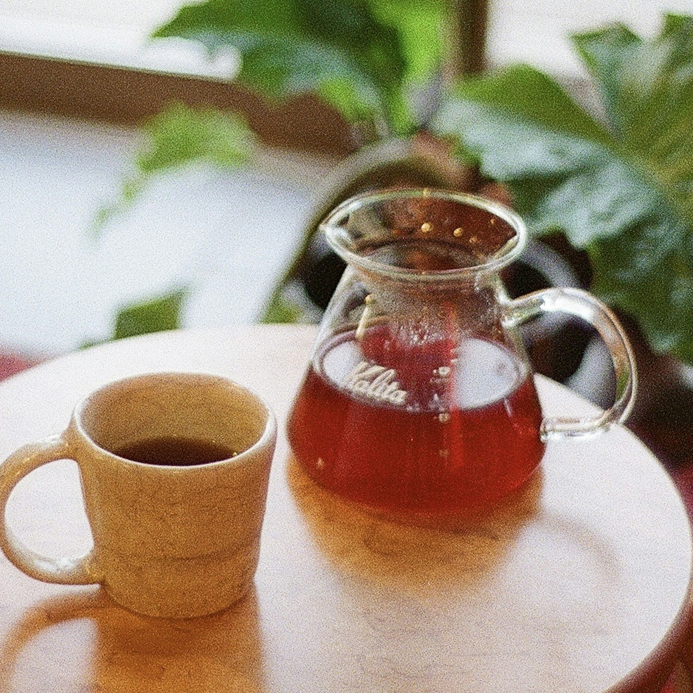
depth to the beige ceramic cup (metres) ... 1.2
the beige ceramic cup at pixel (155, 496) distance from the wooden table top at pixel (316, 627) (metres) ... 0.1
